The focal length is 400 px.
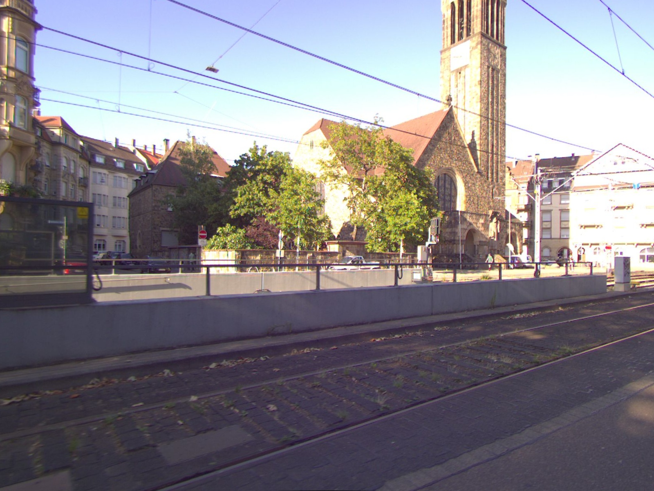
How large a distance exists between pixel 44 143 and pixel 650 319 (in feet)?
228

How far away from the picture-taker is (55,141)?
58.2m

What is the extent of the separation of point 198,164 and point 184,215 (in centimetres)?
632

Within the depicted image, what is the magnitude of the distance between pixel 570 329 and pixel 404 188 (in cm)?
3109

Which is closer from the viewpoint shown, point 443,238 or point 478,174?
point 443,238

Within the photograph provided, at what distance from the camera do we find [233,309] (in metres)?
6.05

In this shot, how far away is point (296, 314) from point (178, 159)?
4485 centimetres

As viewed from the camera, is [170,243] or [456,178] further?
[456,178]

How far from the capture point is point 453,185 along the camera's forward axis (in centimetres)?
5575

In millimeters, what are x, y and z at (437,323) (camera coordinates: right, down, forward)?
(2182, 1470, 7938)

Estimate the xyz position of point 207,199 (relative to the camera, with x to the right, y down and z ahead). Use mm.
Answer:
(-11892, -4373, 39998)

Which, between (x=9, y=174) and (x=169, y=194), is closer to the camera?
(x=9, y=174)

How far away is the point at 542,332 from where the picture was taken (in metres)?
7.06

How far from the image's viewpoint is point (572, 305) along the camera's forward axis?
1069cm

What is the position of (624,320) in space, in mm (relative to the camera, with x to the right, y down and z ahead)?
(6187, 1506, 8317)

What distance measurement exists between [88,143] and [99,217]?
513 inches

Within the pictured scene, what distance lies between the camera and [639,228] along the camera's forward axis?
79.3 metres

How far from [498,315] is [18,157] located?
102 ft

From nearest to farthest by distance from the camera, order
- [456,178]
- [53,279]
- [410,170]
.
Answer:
1. [53,279]
2. [410,170]
3. [456,178]

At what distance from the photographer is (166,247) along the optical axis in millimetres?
43498

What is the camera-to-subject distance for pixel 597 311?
9.56 metres

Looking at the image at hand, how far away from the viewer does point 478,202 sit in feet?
191

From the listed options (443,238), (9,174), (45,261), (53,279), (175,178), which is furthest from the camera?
(443,238)
